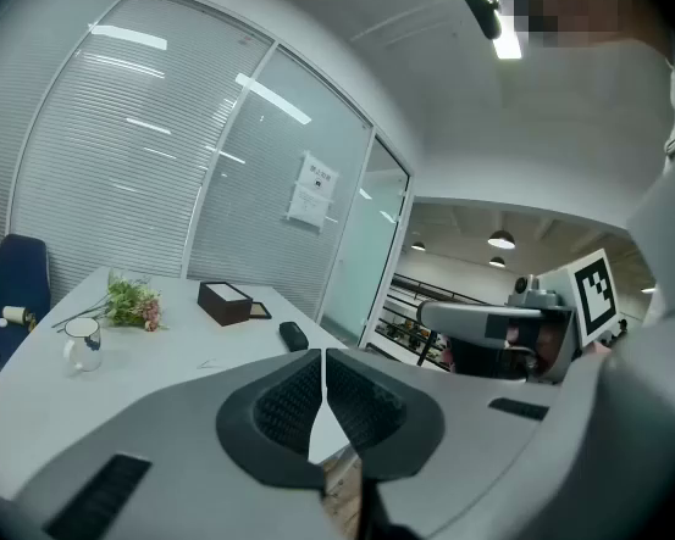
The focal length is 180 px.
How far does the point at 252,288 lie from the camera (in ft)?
3.468

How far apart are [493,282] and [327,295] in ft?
13.413

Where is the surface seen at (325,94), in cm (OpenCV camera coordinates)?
(-6.8, -134.9, 106.9)

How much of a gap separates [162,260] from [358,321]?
2.094m

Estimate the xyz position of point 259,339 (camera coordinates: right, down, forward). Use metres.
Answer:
(-0.263, 0.241, 0.576)

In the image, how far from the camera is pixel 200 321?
1.731 feet

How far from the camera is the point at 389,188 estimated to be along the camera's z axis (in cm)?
208.6

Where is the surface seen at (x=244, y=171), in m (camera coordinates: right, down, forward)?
(-0.526, -0.567, 0.893)

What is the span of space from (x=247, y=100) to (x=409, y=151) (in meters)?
1.980

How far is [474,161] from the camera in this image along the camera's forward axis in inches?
72.49

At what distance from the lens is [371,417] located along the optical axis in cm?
6.9

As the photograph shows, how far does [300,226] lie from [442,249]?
13.917 feet

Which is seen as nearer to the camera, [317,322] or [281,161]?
[281,161]

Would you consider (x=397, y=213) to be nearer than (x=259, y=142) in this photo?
No

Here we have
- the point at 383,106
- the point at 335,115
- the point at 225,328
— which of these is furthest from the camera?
the point at 383,106

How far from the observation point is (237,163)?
85.0 centimetres

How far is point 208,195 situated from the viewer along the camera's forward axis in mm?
798

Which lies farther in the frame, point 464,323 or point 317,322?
point 317,322

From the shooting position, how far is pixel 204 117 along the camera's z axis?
2.078 feet

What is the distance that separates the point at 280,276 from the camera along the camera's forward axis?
1253 mm

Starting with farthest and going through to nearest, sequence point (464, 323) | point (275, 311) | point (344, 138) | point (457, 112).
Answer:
point (457, 112)
point (344, 138)
point (275, 311)
point (464, 323)

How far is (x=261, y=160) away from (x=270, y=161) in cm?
5.7

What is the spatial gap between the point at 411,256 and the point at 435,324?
516.0 cm
